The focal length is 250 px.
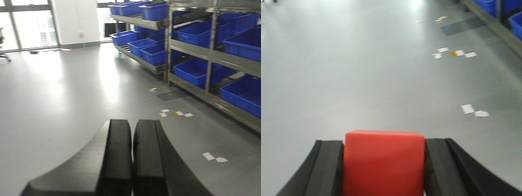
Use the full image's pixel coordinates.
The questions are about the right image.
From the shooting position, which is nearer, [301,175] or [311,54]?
[301,175]

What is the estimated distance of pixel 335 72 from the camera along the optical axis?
200.3 cm

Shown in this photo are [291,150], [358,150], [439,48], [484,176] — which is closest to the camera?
[484,176]

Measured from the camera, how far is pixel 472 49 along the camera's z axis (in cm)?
182.0

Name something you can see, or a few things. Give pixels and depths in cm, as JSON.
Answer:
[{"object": "red cube", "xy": [383, 170], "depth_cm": 11.1}]

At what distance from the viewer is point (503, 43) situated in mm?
1784

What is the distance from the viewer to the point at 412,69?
71.46 inches

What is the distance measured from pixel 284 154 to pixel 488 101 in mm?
1215

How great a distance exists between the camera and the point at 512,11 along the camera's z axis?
5.678 feet

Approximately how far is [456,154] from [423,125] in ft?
4.353

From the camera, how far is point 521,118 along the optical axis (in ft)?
4.297

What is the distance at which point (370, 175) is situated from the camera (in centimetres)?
11.1

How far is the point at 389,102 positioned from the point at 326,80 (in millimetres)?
623

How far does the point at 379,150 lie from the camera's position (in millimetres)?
111

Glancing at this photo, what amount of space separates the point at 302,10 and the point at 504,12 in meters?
2.540

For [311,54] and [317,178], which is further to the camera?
[311,54]

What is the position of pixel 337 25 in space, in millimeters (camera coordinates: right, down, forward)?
(-588, -792, 2680)

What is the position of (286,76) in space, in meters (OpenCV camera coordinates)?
(-0.899, -0.185, 2.120)
